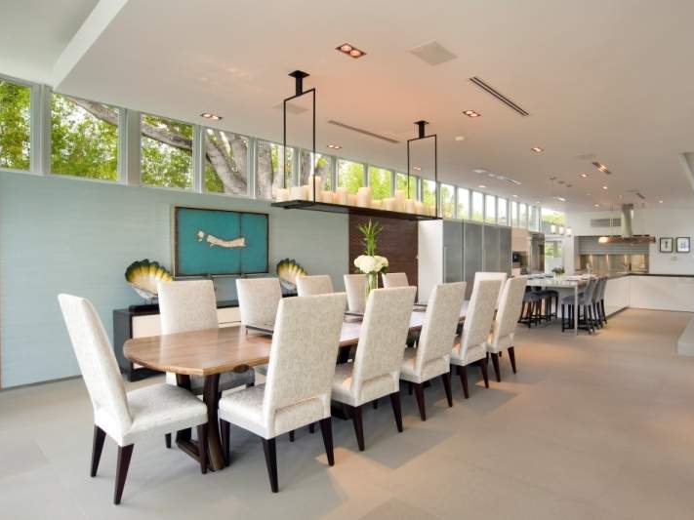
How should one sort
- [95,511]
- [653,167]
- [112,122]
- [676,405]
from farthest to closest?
[653,167]
[112,122]
[676,405]
[95,511]

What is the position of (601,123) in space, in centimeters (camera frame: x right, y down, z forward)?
(273, -146, 471)

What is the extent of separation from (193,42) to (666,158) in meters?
6.45

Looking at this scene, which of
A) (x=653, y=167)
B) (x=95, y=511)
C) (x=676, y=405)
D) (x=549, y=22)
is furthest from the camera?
(x=653, y=167)

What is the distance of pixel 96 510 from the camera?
2206mm

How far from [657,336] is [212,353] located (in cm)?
717

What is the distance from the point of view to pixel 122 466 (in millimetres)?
2250

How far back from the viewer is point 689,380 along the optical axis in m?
4.42

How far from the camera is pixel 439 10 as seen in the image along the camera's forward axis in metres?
2.66

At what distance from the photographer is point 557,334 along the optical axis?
7134mm

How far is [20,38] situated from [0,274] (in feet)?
6.80

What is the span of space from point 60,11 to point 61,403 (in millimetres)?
3091

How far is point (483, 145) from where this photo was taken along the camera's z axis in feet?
19.1

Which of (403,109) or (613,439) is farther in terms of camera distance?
(403,109)

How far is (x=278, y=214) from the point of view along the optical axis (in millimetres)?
6265

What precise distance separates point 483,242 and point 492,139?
4505mm

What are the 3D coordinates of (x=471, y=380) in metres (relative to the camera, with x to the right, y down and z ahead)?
(1.27, 1.22, 4.51)

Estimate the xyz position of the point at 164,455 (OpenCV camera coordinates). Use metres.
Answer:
(-1.15, 1.23, 2.83)

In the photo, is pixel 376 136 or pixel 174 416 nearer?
pixel 174 416

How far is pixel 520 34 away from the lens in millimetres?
2919

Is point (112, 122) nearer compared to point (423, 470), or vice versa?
point (423, 470)

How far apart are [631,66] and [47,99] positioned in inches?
210

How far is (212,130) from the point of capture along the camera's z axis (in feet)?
18.7
